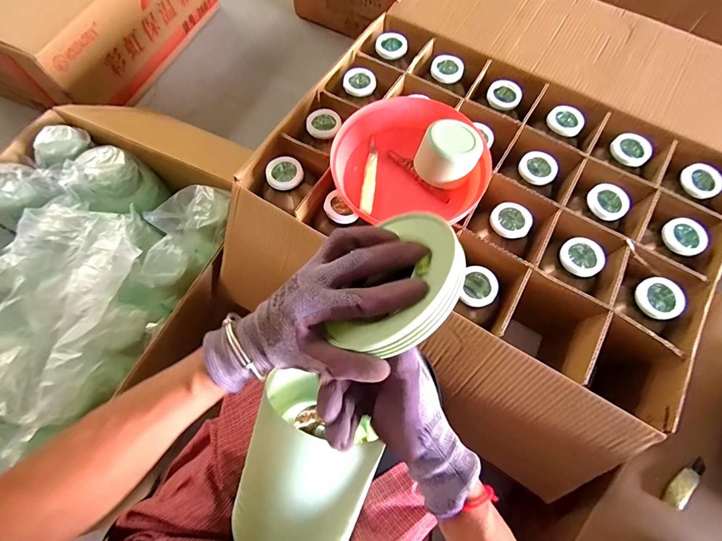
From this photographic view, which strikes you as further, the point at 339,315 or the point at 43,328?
the point at 43,328

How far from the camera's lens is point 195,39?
3.955 ft

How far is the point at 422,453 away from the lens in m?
0.27

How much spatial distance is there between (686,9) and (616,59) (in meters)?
0.46

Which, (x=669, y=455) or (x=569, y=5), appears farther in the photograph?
(x=569, y=5)

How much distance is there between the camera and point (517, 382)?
50.4cm

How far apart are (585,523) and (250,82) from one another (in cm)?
134.8

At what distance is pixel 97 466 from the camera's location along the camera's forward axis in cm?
26.4

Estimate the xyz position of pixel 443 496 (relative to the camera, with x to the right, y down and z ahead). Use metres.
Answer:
(0.061, 0.166, 0.263)

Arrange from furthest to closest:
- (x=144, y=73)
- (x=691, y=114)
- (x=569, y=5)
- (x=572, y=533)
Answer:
1. (x=144, y=73)
2. (x=569, y=5)
3. (x=691, y=114)
4. (x=572, y=533)

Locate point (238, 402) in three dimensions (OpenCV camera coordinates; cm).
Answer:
(-15.0, 16.1, 43.6)

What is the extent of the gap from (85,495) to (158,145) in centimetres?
84.5

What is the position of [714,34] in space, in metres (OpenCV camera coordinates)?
(0.853, -0.569, 0.861)

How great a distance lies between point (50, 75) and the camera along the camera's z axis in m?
0.87

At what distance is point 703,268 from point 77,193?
3.581ft

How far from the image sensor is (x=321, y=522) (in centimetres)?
31.4

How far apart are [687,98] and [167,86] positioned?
1308 mm

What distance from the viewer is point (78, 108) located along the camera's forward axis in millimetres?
823

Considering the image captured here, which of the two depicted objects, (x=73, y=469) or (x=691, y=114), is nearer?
(x=73, y=469)

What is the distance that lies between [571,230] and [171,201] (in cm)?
71.4

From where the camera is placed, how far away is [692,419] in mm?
588

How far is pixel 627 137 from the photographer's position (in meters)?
0.60

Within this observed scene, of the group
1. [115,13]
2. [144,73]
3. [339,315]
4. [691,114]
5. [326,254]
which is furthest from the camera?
[144,73]
